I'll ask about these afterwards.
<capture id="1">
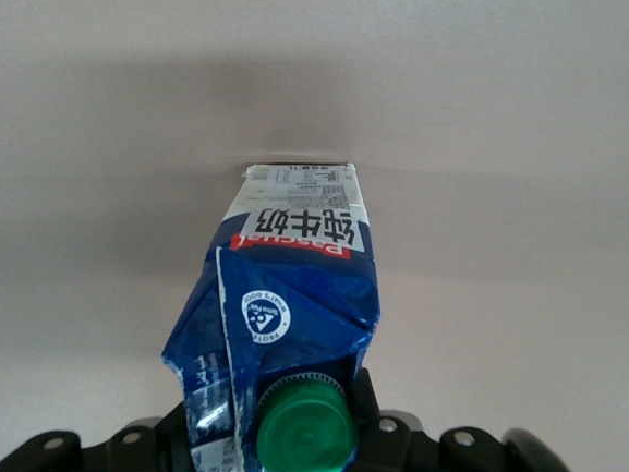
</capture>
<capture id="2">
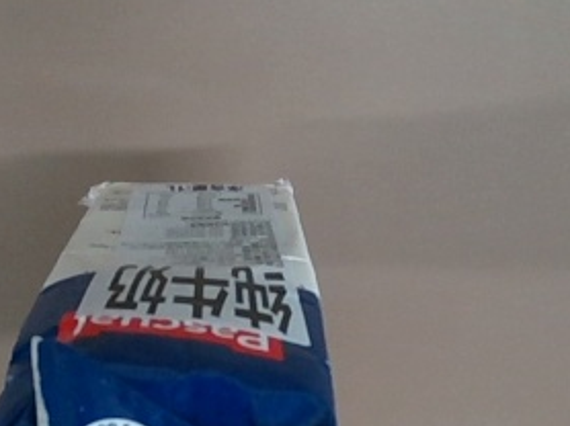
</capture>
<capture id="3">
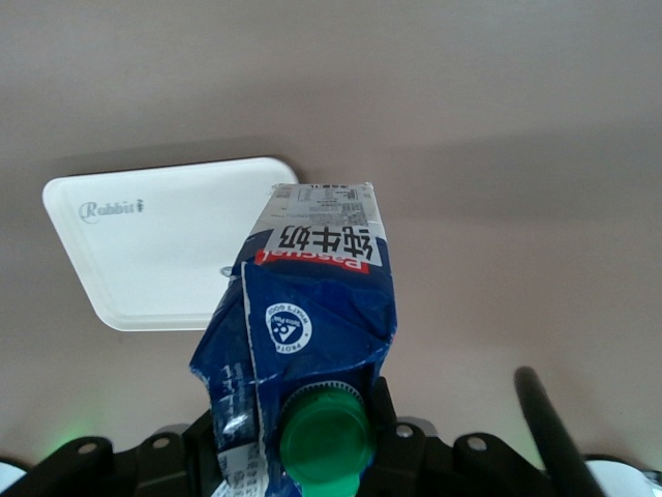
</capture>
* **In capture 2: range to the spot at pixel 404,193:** 41.9 cm
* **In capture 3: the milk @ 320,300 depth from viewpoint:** 14.1 cm
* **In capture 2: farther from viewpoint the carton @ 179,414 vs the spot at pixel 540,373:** the spot at pixel 540,373
